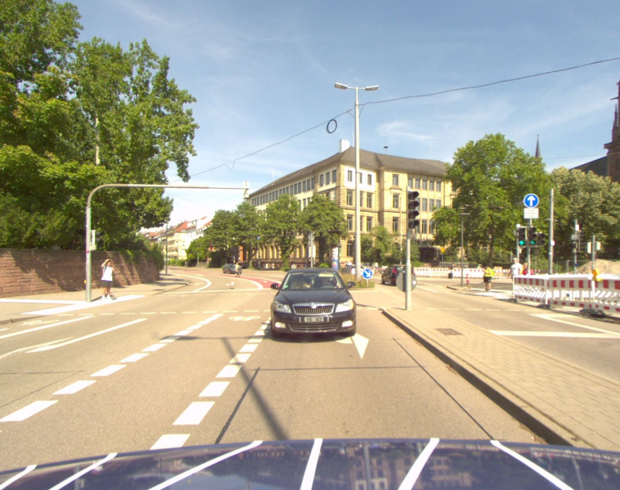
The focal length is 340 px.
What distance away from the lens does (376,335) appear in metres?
7.70

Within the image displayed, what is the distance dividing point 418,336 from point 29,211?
61.1 ft

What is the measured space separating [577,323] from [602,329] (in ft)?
1.95

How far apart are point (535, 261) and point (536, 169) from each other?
13743 mm

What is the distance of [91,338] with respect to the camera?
327 inches

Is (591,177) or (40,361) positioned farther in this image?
(591,177)

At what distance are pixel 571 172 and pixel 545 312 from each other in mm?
52393

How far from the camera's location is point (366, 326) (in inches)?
342

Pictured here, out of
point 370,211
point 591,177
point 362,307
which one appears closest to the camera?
point 362,307

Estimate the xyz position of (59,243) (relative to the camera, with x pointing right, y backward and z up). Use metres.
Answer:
(-12.94, -18.23, 0.02)

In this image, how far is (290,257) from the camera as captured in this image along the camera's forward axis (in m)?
75.7

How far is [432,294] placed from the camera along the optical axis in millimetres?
17503

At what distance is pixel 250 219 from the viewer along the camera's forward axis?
253ft

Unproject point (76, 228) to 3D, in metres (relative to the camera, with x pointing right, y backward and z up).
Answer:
(-13.11, -19.85, 0.89)

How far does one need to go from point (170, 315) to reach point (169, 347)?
200 inches

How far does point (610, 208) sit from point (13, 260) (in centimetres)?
6461

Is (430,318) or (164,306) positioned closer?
(430,318)

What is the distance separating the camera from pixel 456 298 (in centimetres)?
1578

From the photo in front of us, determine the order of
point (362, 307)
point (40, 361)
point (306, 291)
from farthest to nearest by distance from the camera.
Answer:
point (362, 307) > point (306, 291) > point (40, 361)

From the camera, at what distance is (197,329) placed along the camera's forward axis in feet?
29.7

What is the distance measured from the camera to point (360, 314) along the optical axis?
428 inches

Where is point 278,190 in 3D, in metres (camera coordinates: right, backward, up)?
(-7.00, -81.24, 12.43)
